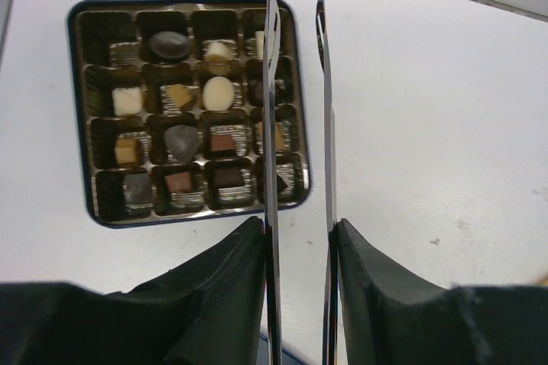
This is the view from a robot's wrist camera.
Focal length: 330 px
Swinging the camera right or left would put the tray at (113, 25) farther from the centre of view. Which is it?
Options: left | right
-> right
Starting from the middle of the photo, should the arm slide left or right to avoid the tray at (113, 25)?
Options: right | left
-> right
